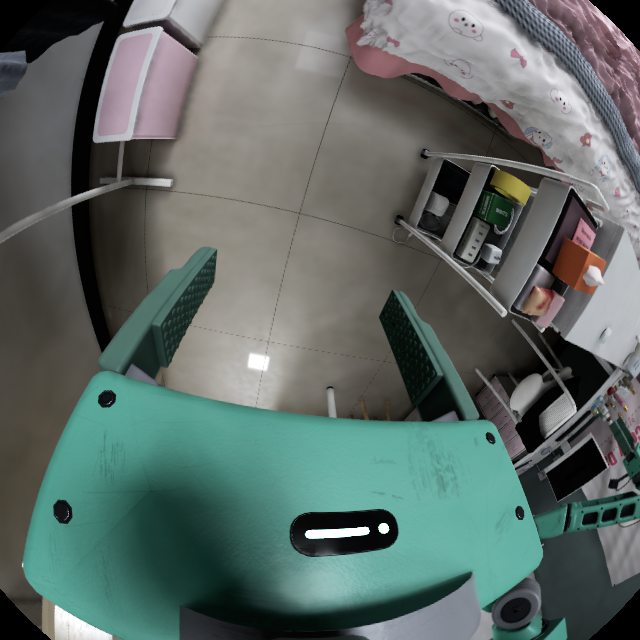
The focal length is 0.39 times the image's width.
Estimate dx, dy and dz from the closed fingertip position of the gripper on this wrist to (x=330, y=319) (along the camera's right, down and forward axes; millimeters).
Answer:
(60, 18, 1082)

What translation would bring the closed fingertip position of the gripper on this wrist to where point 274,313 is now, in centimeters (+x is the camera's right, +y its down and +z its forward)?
(-20.8, -1.0, 104.3)

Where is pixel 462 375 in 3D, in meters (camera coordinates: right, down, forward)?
(1.033, 0.402, 1.595)

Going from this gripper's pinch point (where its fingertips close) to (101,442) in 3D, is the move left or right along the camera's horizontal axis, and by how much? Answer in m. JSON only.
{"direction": "left", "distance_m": 0.029}

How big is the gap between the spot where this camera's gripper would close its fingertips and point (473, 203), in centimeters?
61.6

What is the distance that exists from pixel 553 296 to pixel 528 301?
65 mm

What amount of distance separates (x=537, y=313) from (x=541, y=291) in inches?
1.85

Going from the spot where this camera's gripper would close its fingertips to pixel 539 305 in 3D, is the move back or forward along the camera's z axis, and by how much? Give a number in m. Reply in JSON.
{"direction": "forward", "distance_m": 0.197}

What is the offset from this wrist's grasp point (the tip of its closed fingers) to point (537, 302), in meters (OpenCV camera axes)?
(0.408, -0.012, 0.195)

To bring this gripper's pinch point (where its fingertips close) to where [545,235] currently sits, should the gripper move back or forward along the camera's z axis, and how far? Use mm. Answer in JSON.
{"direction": "forward", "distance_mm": 165}

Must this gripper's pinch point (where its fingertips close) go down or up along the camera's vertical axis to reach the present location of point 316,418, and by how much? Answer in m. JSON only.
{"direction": "down", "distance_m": 0.041}

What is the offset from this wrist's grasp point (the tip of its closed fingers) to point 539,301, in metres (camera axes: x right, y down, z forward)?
(0.412, -0.013, 0.193)

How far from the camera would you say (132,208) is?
80.9 cm

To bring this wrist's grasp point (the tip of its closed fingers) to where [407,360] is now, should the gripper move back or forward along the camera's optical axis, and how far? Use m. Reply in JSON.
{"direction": "back", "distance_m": 0.026}

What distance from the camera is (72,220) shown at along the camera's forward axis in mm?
672

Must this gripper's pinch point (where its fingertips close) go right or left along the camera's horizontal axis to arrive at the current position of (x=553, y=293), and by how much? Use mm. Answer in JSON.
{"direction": "right", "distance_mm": 462}

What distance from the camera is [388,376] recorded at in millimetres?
1518

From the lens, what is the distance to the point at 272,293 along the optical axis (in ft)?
3.680

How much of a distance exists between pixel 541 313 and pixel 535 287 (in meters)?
0.061

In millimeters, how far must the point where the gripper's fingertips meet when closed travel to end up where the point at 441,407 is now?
98
